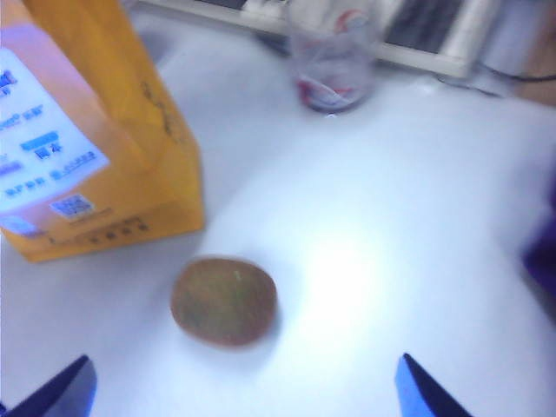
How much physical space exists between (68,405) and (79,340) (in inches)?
10.05

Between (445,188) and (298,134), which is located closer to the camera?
(445,188)

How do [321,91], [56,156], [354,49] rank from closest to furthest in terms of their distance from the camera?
[56,156] → [354,49] → [321,91]

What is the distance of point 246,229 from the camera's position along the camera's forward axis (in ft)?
1.102

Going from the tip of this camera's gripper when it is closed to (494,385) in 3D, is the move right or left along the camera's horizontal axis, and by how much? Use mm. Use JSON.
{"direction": "right", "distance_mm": 143}

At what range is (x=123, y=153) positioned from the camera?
0.234 m

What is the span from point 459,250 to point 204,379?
209 millimetres

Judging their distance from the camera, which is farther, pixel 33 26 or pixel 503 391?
pixel 503 391

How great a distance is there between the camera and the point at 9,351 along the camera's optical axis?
0.304 meters

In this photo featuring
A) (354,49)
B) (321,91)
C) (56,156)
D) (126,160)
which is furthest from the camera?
(321,91)

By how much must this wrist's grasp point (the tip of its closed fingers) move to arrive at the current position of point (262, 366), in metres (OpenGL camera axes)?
(-0.005, -0.073, -0.179)

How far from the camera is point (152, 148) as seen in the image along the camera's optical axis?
24.9 cm

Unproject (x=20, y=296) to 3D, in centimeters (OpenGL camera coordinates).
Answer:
(-21.8, -7.4, -32.9)

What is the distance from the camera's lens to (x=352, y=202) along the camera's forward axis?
1.107ft

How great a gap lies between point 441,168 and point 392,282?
117 millimetres

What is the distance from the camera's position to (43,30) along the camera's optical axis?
16.4cm

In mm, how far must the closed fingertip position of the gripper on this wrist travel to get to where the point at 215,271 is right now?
170

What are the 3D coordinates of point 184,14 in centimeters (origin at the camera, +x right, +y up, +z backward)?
(-12.5, 24.5, -50.4)

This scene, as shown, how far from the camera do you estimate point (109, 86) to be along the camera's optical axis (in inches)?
8.15

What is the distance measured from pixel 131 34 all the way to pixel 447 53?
281 millimetres

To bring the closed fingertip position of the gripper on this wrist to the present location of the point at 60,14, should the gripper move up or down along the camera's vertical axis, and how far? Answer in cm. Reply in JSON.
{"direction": "up", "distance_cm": 12.2}

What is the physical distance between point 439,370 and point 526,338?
2.47 inches

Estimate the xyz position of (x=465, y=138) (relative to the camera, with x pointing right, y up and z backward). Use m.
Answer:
(0.165, 0.062, -0.359)

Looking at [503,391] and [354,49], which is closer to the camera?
[503,391]

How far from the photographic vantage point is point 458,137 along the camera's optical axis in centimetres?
36.1

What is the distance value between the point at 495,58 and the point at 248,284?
0.353 metres

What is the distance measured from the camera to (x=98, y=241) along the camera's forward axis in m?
0.324
